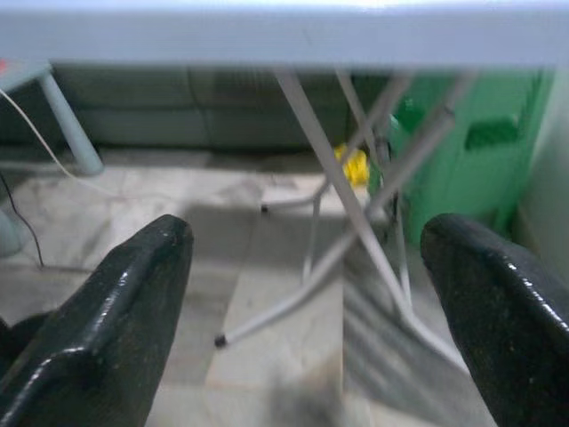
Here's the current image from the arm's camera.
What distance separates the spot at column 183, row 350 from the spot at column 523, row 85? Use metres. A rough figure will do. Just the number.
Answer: 1.00
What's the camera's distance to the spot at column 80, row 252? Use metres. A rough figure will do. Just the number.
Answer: 1.11
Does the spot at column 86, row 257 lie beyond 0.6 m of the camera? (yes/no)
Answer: Yes.
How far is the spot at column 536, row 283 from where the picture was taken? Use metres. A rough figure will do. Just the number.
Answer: 0.06
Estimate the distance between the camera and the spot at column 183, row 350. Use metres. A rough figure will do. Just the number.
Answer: 0.85
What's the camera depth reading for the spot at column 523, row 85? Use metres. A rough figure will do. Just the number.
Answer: 0.83
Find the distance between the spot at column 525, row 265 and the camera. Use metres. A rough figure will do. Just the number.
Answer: 0.07
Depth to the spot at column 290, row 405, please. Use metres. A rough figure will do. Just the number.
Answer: 0.75
